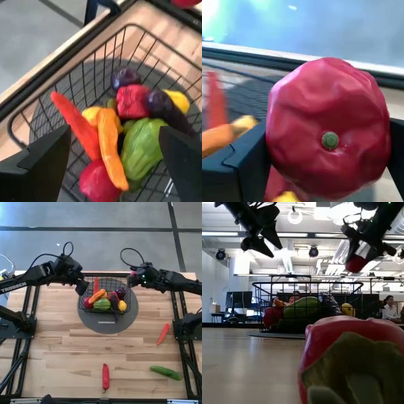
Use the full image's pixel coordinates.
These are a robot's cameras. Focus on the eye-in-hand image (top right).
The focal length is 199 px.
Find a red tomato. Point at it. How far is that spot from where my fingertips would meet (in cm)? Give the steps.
Where the fingertips would meet: pixel (324, 126), depth ≈ 10.9 cm
Red tomato: pixel (327, 128), depth ≈ 7.7 cm
Forward = object depth − fingertip depth = 7.7 − 10.9 = -3.2 cm
Right of the fingertips ≈ -0.2 cm
Down from the fingertips ≈ -0.4 cm
Total distance = √(forward² + right² + down²) = √((-3.2)² + (-0.2)² + (-0.4)²) = 3.2 cm
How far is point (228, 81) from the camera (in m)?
0.418
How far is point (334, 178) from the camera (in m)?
0.074
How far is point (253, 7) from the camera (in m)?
1.914
